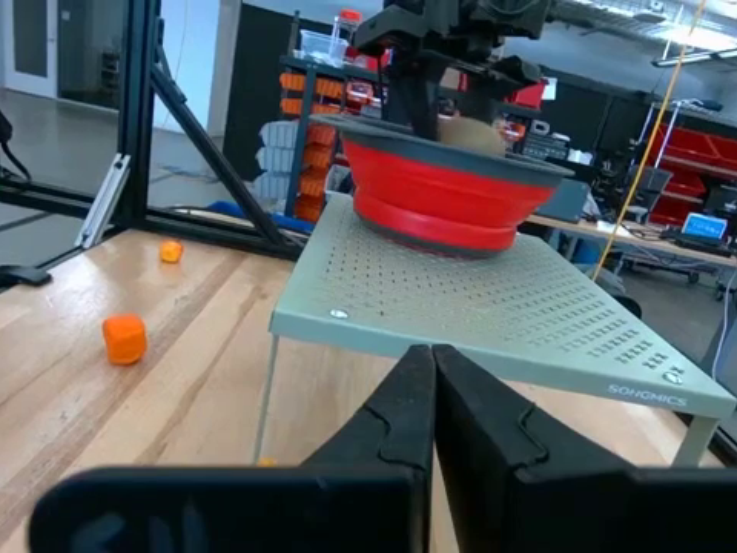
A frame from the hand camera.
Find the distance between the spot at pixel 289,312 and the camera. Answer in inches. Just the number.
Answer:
8.8
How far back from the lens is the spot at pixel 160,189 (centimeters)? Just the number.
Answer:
350.8
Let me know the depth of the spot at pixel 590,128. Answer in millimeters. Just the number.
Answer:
4641
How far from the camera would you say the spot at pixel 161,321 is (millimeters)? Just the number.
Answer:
506
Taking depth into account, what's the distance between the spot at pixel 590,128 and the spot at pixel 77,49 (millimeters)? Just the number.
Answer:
5012
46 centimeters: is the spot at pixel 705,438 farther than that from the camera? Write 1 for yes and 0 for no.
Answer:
0
